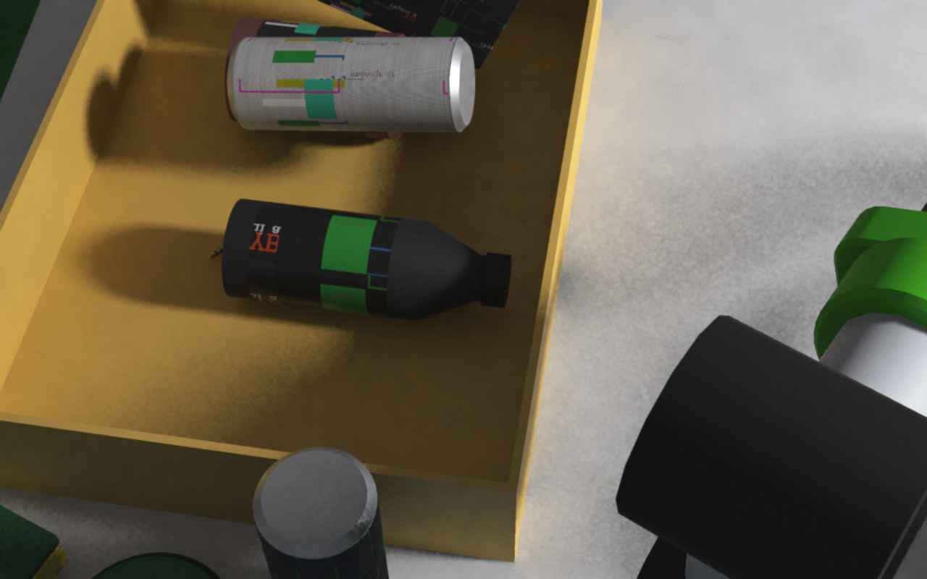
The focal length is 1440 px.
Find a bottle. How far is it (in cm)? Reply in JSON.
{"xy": [355, 262], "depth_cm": 78.2}
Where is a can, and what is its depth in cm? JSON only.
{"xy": [352, 84], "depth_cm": 79.6}
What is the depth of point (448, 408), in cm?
78.6
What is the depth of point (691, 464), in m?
0.41
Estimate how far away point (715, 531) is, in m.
0.41
